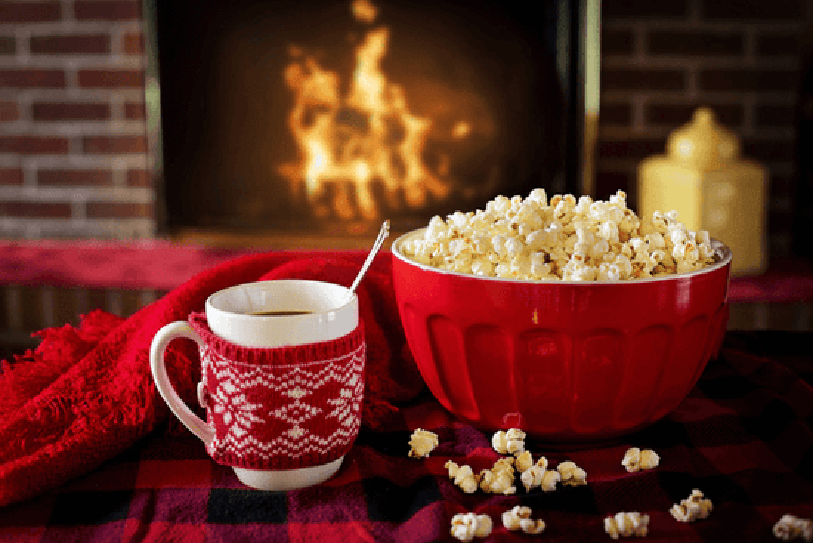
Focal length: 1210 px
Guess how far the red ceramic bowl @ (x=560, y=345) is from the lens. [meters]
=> 0.849 m
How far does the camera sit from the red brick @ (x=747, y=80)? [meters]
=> 2.113 m
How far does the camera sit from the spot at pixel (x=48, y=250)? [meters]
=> 2.185 m
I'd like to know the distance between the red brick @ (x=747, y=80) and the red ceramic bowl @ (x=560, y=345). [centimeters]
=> 140.8 cm
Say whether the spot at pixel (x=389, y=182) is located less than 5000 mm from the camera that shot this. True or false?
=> True
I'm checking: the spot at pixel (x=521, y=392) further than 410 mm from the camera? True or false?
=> True
